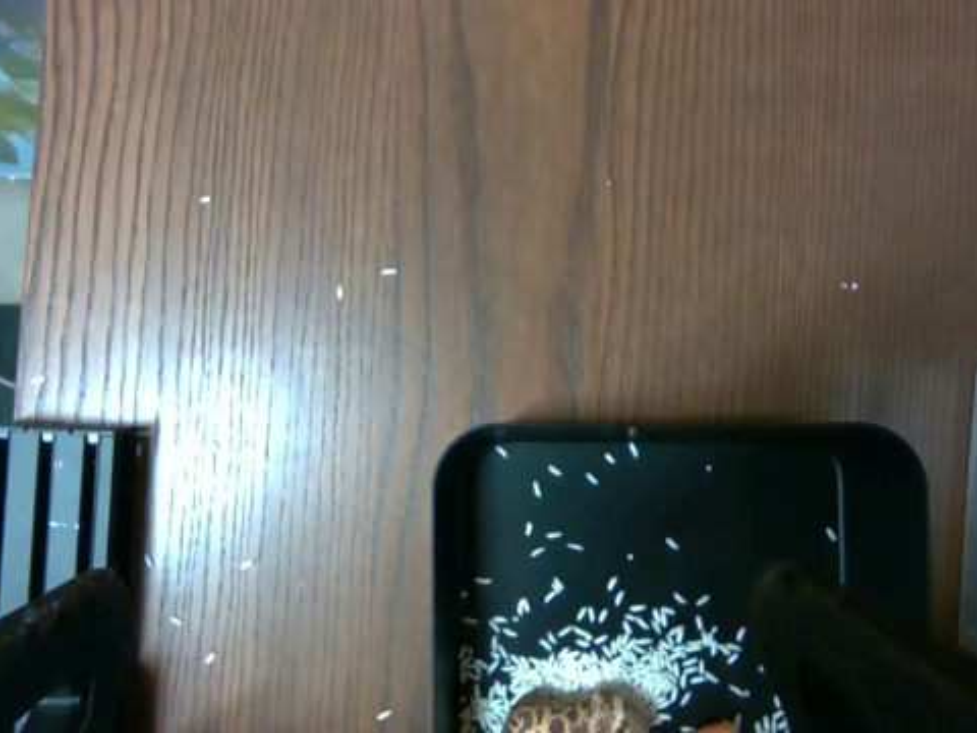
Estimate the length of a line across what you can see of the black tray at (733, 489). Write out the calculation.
True size: about 18.9 cm
Edges: (434, 577), (927, 577)
Size in pixels = 927 - 434 = 493 px
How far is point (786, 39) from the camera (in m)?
0.30
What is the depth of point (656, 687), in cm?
28.3
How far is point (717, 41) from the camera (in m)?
0.30
